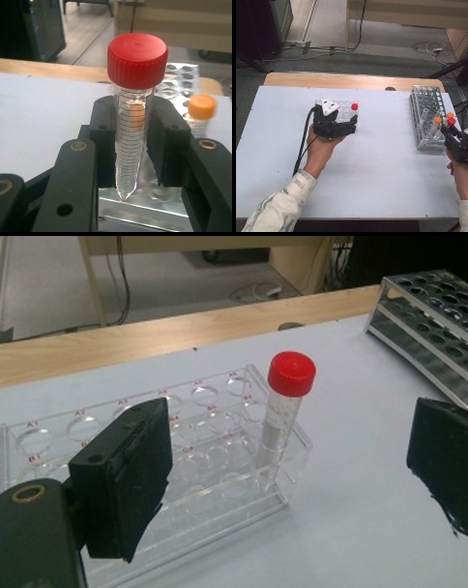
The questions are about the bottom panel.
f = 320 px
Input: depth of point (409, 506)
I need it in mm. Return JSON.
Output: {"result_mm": 237}
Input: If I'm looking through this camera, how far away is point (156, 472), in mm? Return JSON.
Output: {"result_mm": 85}
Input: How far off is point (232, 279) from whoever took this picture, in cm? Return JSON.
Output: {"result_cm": 202.2}
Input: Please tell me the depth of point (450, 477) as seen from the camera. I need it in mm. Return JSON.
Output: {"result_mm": 78}
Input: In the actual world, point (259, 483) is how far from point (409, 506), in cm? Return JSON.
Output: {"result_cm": 13.1}
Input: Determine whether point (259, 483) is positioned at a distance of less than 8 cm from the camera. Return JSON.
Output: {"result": false}
